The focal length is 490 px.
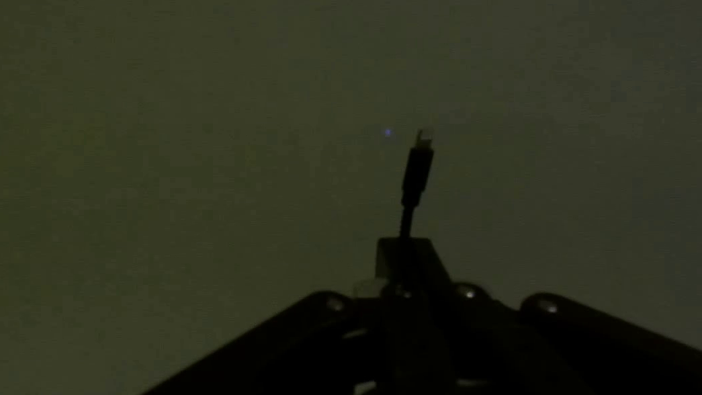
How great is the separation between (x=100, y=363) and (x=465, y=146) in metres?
0.21

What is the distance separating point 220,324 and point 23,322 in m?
0.11

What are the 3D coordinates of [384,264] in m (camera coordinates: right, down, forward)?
(0.010, 0.021, 0.155)

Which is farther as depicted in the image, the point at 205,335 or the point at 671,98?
the point at 205,335

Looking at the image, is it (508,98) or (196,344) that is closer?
(508,98)

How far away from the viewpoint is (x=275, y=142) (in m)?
0.21

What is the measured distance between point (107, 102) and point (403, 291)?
17.2 centimetres

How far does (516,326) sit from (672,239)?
4.81 inches

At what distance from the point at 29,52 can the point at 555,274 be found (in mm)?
254

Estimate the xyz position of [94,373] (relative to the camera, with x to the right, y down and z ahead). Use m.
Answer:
(-0.133, 0.091, 0.246)

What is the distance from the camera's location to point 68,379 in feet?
0.82

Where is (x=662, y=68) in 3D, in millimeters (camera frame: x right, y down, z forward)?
(111, -46, 186)

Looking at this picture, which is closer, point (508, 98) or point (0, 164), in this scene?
point (508, 98)

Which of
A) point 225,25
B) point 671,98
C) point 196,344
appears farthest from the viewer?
point 196,344

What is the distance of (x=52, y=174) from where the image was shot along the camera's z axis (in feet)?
0.76

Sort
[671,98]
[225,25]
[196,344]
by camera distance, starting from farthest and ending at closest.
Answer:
[196,344] > [225,25] > [671,98]

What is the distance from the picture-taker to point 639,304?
19.8 centimetres

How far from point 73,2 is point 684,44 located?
24.8cm

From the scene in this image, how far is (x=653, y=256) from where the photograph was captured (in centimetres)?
19.5

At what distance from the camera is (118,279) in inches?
9.23

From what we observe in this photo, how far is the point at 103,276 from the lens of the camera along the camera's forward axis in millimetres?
235

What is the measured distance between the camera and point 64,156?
9.06 inches

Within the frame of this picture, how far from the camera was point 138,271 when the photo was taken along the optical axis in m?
0.23
